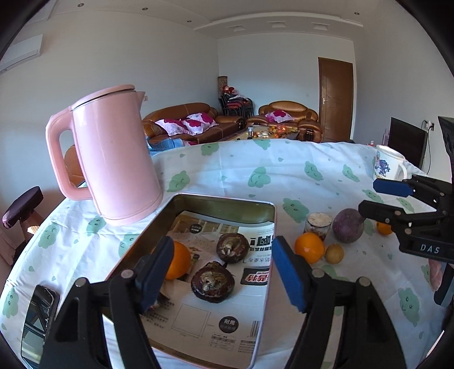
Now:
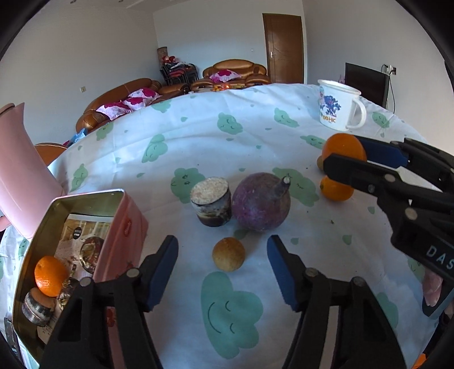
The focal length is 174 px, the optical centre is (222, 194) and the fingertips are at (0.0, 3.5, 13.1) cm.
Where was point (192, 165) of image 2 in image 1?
[295, 198]
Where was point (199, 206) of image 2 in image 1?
[312, 226]
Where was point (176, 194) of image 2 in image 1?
[290, 215]
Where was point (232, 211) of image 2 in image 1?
[328, 233]
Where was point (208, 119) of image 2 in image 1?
[298, 164]
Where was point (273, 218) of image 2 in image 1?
[355, 235]
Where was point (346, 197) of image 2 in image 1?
[390, 232]
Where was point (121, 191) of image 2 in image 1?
[270, 204]
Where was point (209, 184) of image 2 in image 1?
[320, 216]
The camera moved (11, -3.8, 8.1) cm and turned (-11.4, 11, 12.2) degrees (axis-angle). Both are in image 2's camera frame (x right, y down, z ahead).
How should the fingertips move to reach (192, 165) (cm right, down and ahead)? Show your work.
Match in image 1: (295, 198)
Lens distortion: too large to triangulate
Depth ~ 23.6 cm
Right of the camera = (x - centre x) * depth / focal length = (192 - 222) * 23.6 / 174 = -4.1 cm
Down from the camera = (y - centre y) * depth / focal length = (165 - 194) * 23.6 / 174 = -3.9 cm
From the fingertips = (right, down, depth) - fingertips = (-4.1, -3.9, 23.6) - (0.0, 3.5, 13.1) = (-4.1, -7.4, 10.5) cm
Would the fingertips close on that exact spot? no
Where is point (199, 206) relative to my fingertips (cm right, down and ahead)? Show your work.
Match in image 1: (312, 226)
Lens distortion: too large to triangulate
Depth ~ 14.2 cm
Right of the camera = (x - centre x) * depth / focal length = (199 - 222) * 14.2 / 174 = -1.9 cm
Down from the camera = (y - centre y) * depth / focal length = (206 - 194) * 14.2 / 174 = 1.0 cm
From the fingertips = (right, down, depth) - fingertips = (-1.9, 1.0, 14.2) - (0.0, 3.5, 13.1) = (-1.9, -2.5, 1.1) cm
Would the fingertips close on that exact spot? no
